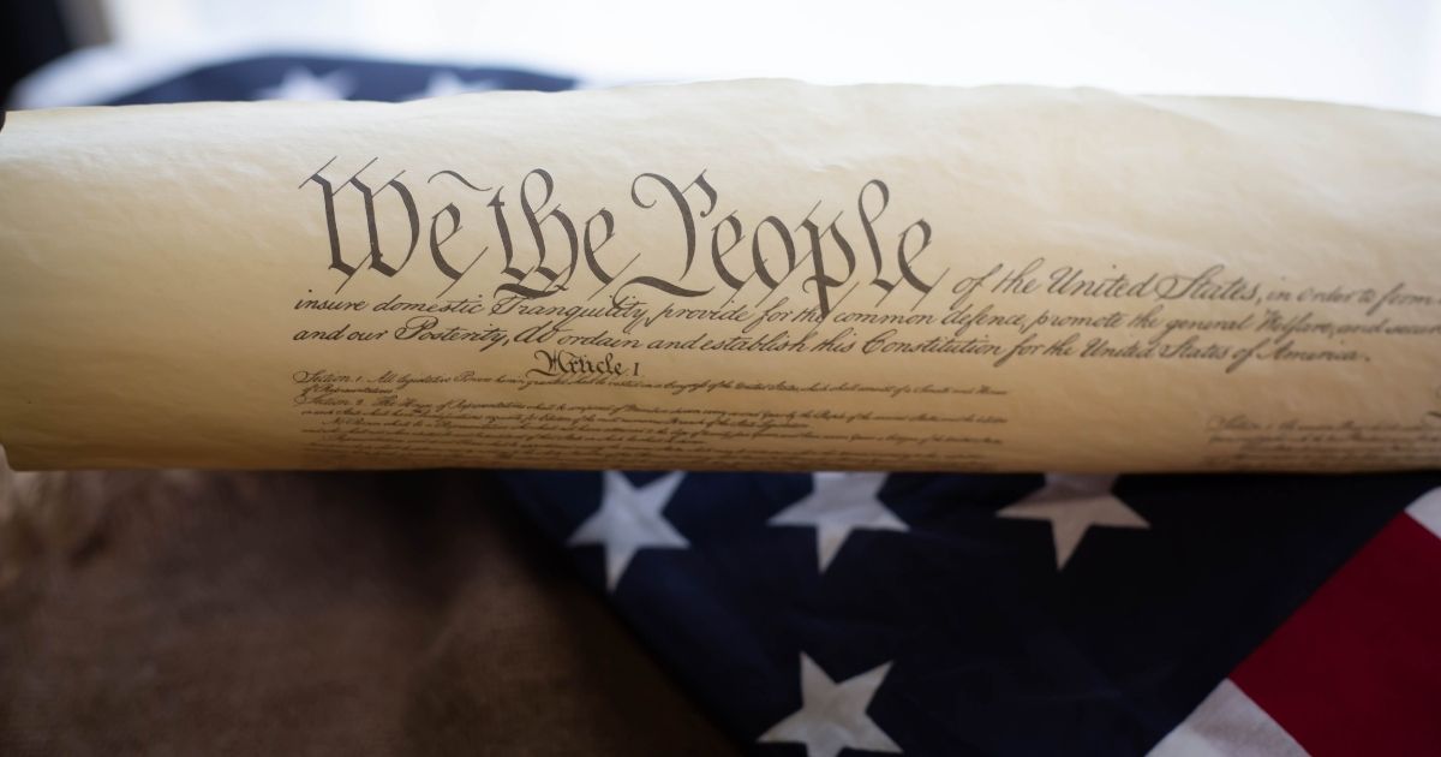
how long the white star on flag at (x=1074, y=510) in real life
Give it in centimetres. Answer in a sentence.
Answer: Measured along its longest side, the white star on flag at (x=1074, y=510) is about 3.4 cm.
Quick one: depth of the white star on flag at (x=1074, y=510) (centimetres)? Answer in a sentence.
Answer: From where the picture was taken, the white star on flag at (x=1074, y=510) is about 28.6 cm away.
